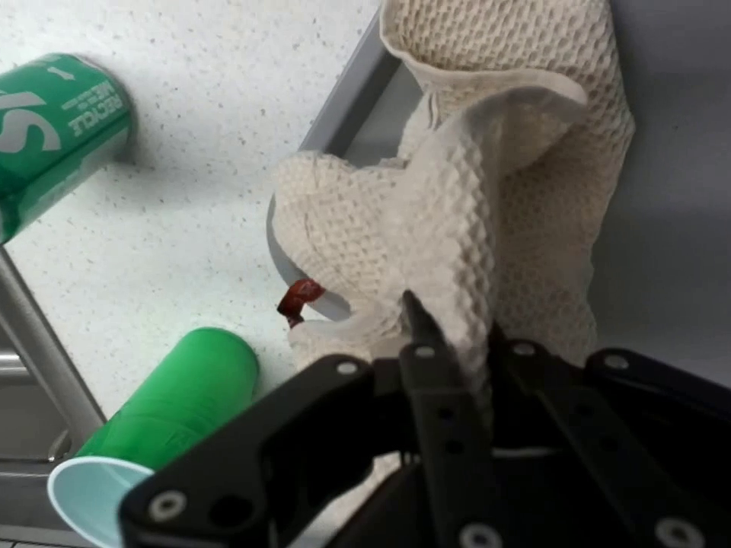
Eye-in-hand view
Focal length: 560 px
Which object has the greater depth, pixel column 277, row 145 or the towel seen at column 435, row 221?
Pixel column 277, row 145
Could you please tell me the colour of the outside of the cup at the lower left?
Bright green
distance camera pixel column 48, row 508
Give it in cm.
Approximately 54.0 centimeters
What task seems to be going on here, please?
The gripper seems to be handling a textured cloth, perhaps to pick it up or move it.
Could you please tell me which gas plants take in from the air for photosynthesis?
Plants take in carbon dioxide for photosynthesis.
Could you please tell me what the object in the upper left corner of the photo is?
It is a drinks can.
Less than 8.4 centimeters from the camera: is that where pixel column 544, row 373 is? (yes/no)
No
